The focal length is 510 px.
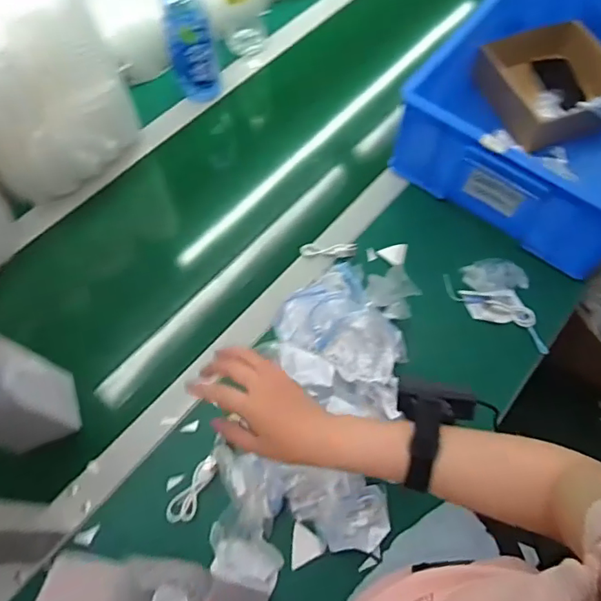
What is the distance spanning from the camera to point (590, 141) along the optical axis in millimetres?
800

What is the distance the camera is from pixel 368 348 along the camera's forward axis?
0.623 metres

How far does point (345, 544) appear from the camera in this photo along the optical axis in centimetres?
57.2

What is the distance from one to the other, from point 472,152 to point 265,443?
44.2 cm

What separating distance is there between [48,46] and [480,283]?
62.6 cm

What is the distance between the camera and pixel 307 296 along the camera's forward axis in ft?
2.253

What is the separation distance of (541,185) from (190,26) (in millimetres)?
560

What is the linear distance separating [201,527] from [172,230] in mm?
657

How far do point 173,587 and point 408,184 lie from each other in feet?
1.930

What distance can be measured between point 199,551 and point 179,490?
68 mm

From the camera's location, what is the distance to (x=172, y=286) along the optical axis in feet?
3.931

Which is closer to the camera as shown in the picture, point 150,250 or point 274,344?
point 274,344

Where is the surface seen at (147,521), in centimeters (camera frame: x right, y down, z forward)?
(-16.8, 24.3, 60.5)

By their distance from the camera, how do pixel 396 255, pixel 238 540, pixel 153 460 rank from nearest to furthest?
pixel 238 540, pixel 153 460, pixel 396 255

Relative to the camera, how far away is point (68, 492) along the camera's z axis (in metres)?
0.610

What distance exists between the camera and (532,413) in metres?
1.028

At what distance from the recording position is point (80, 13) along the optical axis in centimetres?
61.9

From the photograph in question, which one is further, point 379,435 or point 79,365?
point 79,365

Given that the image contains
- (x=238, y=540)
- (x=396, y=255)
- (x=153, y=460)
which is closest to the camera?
(x=238, y=540)

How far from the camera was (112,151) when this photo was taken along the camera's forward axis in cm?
73.8

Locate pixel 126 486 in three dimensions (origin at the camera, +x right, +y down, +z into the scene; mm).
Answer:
(-199, 211, 627)

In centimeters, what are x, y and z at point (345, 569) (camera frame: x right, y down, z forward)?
(5.0, 28.2, 56.9)
